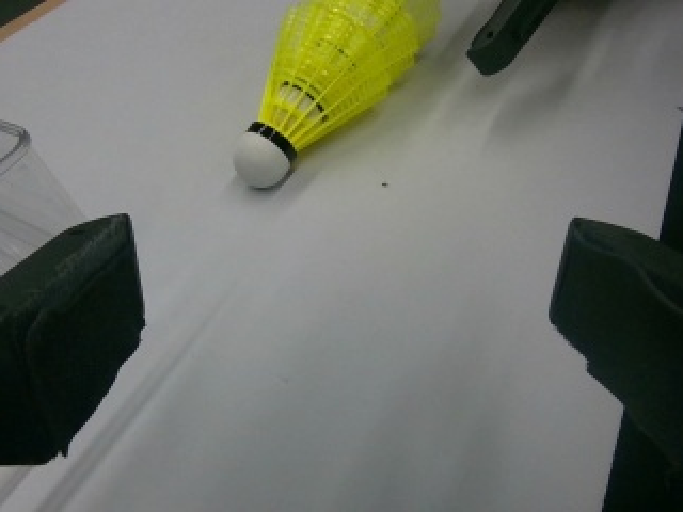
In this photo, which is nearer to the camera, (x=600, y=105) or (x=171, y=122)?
(x=600, y=105)

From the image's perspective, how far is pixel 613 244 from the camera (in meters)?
0.079

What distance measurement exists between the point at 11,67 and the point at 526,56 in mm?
383

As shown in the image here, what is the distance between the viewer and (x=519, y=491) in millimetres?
132

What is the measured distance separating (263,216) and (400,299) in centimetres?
7.7

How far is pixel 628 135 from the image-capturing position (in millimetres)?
218

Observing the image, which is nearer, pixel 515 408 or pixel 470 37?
pixel 515 408

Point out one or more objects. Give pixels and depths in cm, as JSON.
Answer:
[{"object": "shuttlecock", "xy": [331, 65], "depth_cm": 21.8}]

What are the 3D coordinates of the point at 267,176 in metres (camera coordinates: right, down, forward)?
(-0.035, -0.038, 0.220)

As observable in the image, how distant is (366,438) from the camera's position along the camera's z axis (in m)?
0.146

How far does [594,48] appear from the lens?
265mm

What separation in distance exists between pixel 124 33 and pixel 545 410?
401 millimetres

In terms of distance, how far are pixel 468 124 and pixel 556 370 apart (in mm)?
133

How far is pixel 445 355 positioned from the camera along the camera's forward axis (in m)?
0.161

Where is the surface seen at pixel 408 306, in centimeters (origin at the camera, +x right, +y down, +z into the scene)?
(2.5, 1.9, 17.5)

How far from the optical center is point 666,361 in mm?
69

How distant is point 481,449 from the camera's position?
140mm
